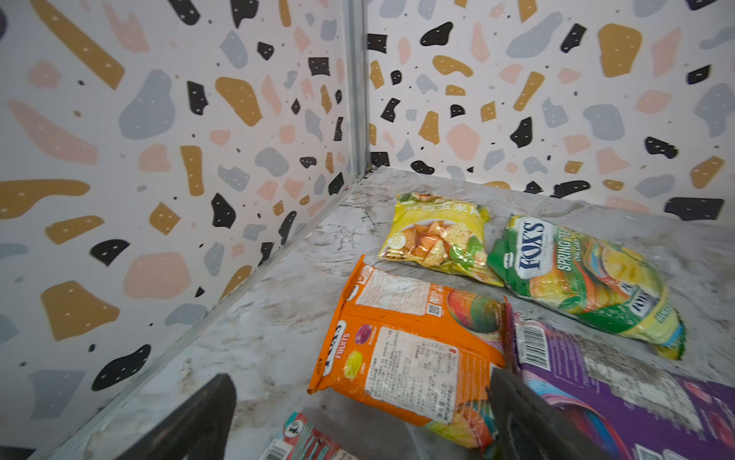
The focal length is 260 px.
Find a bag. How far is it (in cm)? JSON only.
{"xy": [437, 230], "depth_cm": 28.1}
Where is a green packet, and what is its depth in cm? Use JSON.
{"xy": [585, 276], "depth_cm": 23.1}
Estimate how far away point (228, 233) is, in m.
0.335
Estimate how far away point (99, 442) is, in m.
0.182
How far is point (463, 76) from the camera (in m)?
0.393
